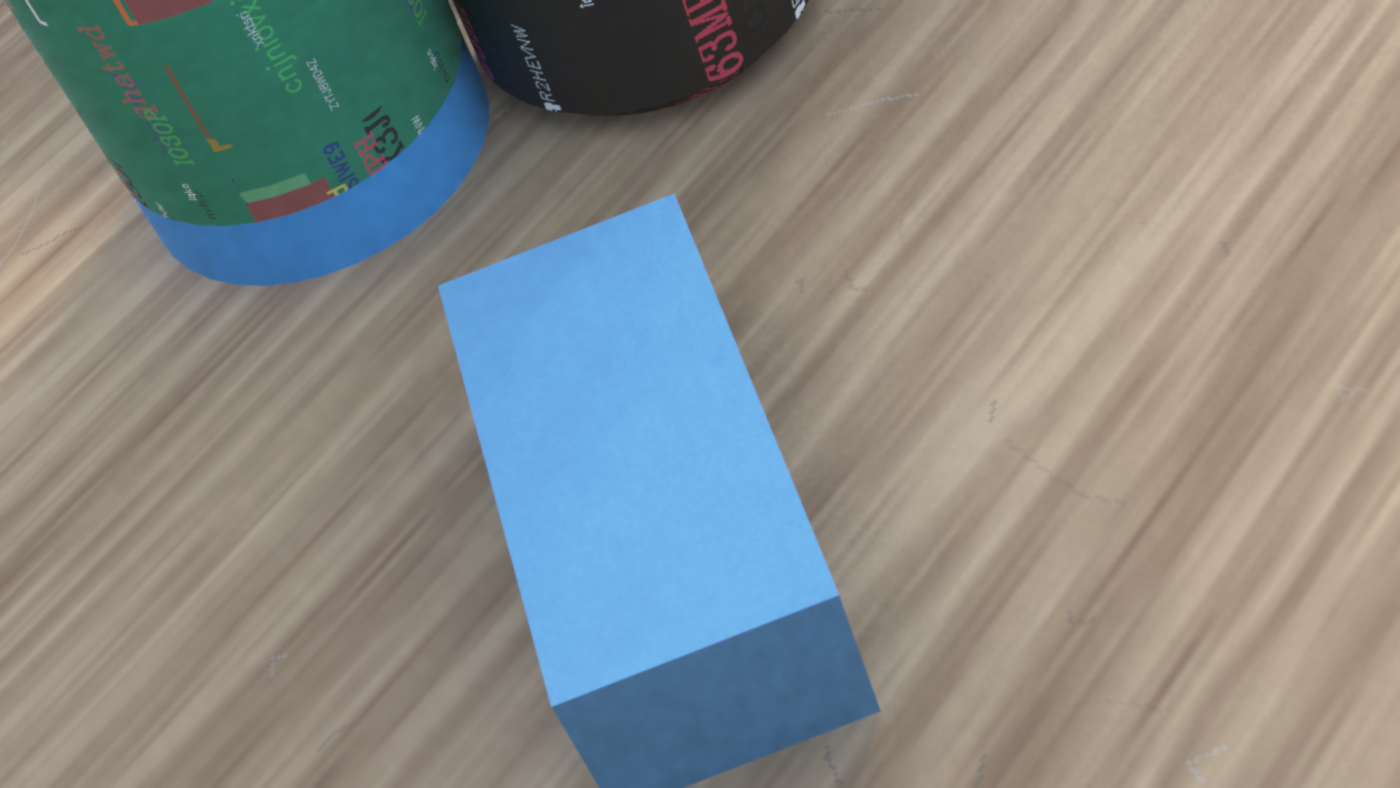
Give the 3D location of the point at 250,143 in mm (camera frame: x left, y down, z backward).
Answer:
(71, -40, -319)

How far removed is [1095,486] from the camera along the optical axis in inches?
10.80

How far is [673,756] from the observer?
10.04 inches

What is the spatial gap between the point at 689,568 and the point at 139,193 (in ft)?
0.461

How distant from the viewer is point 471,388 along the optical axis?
0.912 feet

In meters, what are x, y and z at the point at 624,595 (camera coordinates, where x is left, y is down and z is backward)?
(0.009, 0.025, -0.248)

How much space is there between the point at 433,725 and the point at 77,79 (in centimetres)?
12.0

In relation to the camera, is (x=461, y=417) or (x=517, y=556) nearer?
(x=517, y=556)

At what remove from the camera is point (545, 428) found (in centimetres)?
27.0

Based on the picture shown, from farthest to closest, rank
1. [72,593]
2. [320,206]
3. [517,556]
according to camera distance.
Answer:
[320,206]
[72,593]
[517,556]

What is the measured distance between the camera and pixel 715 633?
0.241 m

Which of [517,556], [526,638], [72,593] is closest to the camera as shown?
[517,556]

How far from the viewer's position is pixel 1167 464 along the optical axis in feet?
0.898

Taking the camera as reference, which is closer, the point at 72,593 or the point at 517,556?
the point at 517,556

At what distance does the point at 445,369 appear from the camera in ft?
1.052

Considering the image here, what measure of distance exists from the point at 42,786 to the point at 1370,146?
0.216 meters

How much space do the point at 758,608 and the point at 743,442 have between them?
2.6 centimetres

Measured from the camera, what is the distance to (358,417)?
0.319 meters

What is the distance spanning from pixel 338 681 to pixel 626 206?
9.5 cm

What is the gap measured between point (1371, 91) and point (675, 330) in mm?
117

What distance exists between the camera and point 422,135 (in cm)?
33.7

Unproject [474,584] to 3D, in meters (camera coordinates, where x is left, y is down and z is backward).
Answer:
(0.033, 0.028, -0.291)
